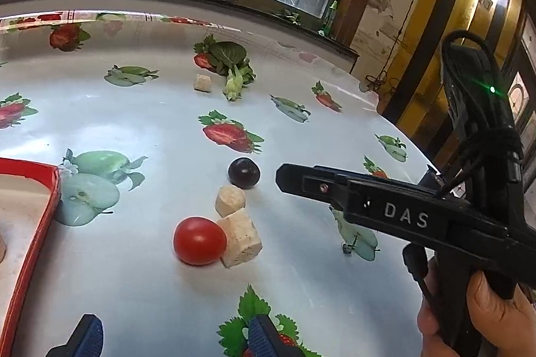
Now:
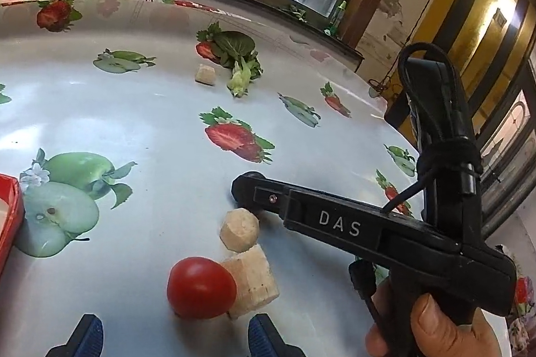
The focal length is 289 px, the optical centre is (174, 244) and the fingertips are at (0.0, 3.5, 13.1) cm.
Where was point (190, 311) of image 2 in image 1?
[191, 257]
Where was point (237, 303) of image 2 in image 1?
[228, 251]
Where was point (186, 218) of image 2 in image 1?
[188, 195]
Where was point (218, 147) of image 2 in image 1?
[214, 142]
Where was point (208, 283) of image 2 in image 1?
[204, 235]
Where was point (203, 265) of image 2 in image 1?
[200, 222]
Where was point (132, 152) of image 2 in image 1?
[143, 149]
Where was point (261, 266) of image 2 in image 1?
[245, 222]
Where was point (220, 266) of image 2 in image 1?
[214, 223]
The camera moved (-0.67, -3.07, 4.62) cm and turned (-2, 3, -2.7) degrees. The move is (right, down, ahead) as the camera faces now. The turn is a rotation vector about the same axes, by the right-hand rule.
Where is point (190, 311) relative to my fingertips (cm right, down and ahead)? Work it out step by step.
In image 1: (191, 257)
Lens distortion: small
Corrected for the turn = (191, 257) rotated by (2, -3, 2.7) degrees = (175, 247)
Disparity in y = 247 - 311 = -64 px
Pixels from centre = 247 - 244 = 3 px
Depth = (focal length · move down - pixels from centre · move ahead) / disparity = (289 · (-3.07) - 3 · 4.62) / (-64) = (-887.23 - 13.86) / (-64) = -901.09 / (-64) = 14.1 cm
Right of the camera = (x - centre x) · depth / focal length = (190 - 174) · 14.1 / 289 = 0.8 cm
Down from the camera = (y - centre y) · depth / focal length = (311 - 244) · 14.1 / 289 = 3.3 cm
Offset = (right, down, depth) - fingertips = (0.8, 3.3, 14.1) - (0.0, 3.5, 13.1) = (0.8, -0.2, 1.0) cm
Between the fingers? maybe
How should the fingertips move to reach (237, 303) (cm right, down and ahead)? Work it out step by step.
In image 1: (228, 251)
Lens distortion: small
Corrected for the turn = (228, 251) rotated by (2, -3, 2.7) degrees = (212, 243)
Disparity in y = 243 - 303 = -60 px
Pixels from centre = 243 - 244 = -1 px
Depth = (focal length · move down - pixels from centre · move ahead) / disparity = (289 · (-3.07) - (-1) · 4.62) / (-60) = (-887.23 - (-4.62)) / (-60) = -882.61 / (-60) = 14.7 cm
Right of the camera = (x - centre x) · depth / focal length = (237 - 174) · 14.7 / 289 = 3.2 cm
Down from the camera = (y - centre y) · depth / focal length = (303 - 244) · 14.7 / 289 = 3.0 cm
Offset = (right, down, depth) - fingertips = (3.2, 3.0, 14.7) - (0.0, 3.5, 13.1) = (3.2, -0.5, 1.6) cm
Between the fingers? no
